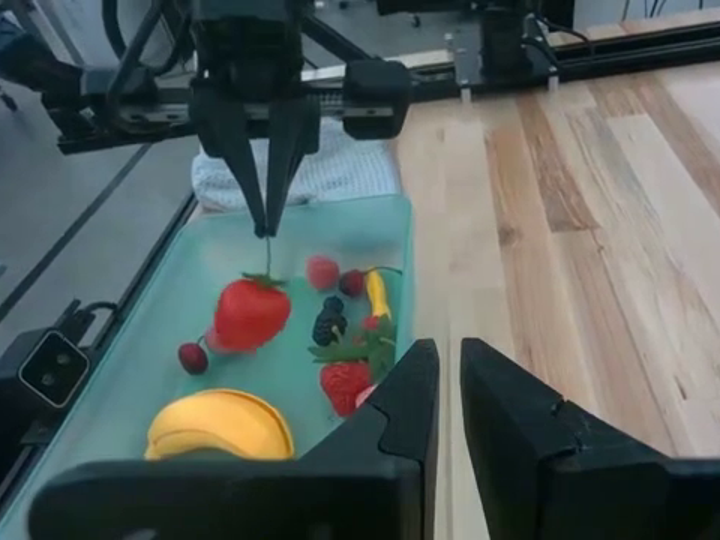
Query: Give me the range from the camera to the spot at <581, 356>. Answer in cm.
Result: 30.7 centimetres
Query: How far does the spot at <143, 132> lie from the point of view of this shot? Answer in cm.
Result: 32.7 centimetres
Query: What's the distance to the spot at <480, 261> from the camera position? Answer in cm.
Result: 39.2 centimetres
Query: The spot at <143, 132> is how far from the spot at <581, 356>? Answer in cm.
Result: 32.1 centimetres
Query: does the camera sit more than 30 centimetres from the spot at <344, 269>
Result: yes
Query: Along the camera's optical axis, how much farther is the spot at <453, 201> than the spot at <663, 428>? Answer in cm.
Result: 20.1 centimetres
